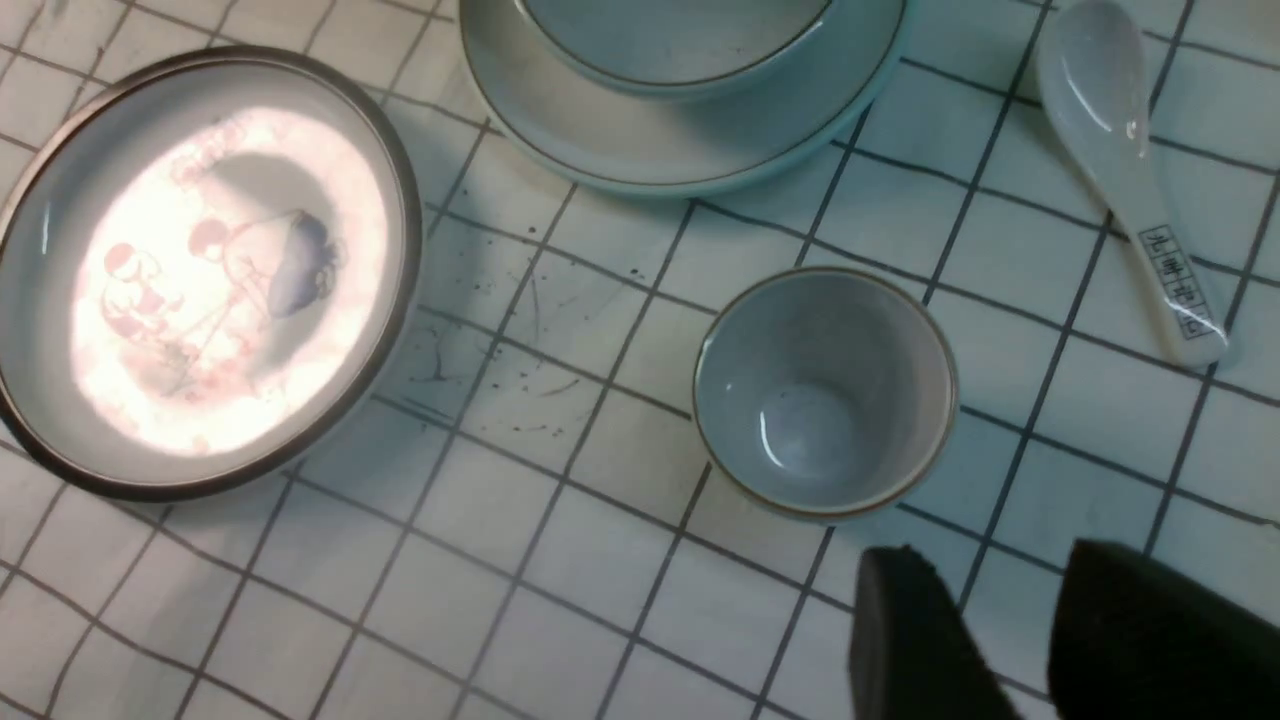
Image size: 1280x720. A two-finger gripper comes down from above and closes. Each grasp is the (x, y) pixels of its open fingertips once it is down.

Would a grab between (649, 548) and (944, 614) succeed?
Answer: No

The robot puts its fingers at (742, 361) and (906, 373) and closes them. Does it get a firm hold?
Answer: No

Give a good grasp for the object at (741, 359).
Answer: [[676, 394], [973, 430]]

